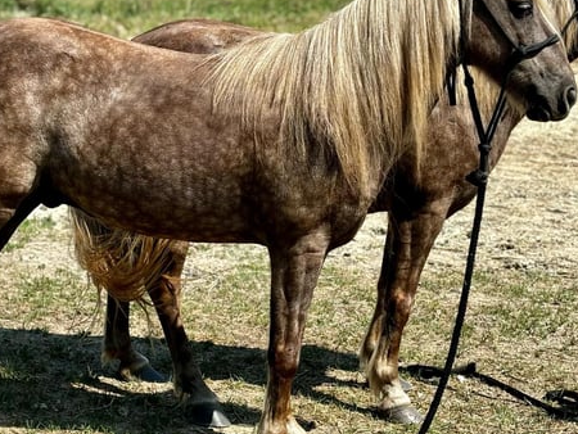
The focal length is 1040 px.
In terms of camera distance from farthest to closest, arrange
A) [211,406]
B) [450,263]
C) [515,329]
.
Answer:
[450,263], [515,329], [211,406]

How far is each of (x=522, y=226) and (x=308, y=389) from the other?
3844mm

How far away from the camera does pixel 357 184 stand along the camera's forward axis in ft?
14.3

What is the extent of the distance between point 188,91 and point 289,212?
701 mm

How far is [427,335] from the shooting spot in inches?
264

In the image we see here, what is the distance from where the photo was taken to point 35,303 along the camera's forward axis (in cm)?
692

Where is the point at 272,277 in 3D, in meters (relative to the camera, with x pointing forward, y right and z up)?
(4.52, -0.07, -0.26)

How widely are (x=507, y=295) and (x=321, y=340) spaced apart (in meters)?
1.58

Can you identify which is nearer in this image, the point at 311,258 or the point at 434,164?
the point at 311,258

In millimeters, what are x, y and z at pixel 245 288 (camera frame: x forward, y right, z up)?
(7423, -306, -507)

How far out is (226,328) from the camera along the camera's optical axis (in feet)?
22.0

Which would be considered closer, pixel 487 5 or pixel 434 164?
pixel 487 5

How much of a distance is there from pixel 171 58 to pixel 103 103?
1.34ft

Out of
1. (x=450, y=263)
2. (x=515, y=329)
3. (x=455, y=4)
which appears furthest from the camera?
(x=450, y=263)

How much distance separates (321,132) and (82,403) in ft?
6.94

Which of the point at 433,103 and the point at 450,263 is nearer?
the point at 433,103

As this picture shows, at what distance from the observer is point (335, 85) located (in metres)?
4.26

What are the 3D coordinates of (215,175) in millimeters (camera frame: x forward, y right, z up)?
(4424, -315, 178)

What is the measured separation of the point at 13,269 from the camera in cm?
760

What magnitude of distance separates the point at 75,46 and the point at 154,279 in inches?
52.1

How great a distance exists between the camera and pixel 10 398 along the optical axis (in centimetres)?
539

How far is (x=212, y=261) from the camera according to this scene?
8025 mm

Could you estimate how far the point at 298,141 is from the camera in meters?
4.31
